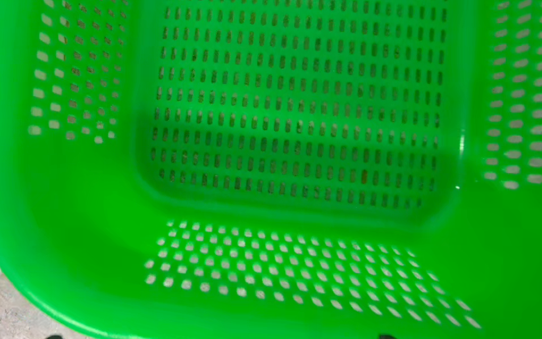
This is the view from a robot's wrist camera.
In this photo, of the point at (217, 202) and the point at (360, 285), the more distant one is the point at (217, 202).
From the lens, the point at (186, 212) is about twenty-two centimetres away.
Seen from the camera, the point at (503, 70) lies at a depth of twenty-two centimetres.
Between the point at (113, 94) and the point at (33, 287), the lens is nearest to the point at (33, 287).
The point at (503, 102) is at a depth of twenty-two centimetres.
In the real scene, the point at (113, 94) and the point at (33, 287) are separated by ten centimetres, point to point.
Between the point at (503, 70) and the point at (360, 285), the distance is thirteen centimetres.
